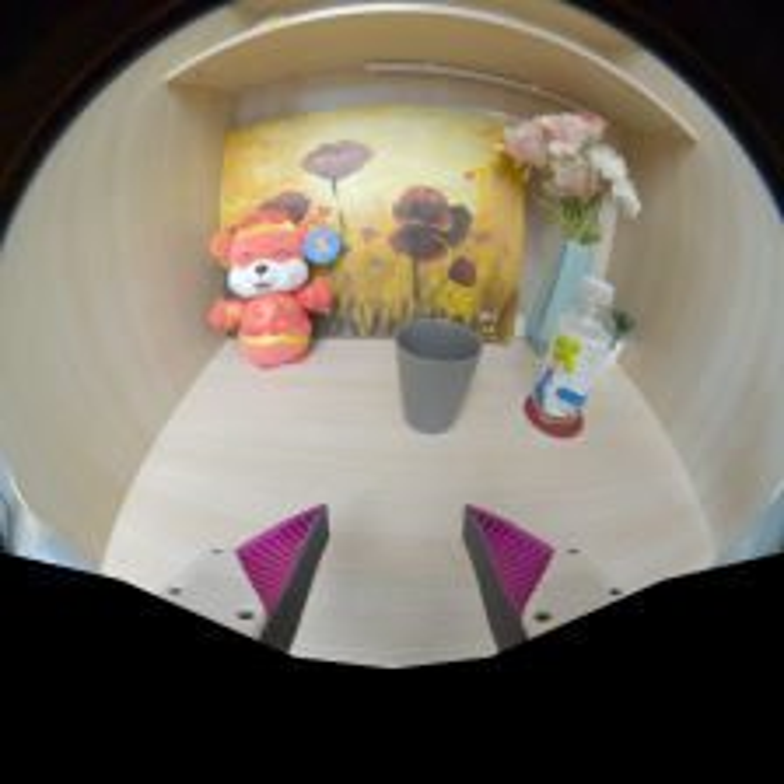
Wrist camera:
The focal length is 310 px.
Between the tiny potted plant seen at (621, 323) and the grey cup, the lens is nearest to the grey cup.
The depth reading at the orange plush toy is 34 cm.
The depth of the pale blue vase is 39 cm.
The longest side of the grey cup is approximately 12 cm.
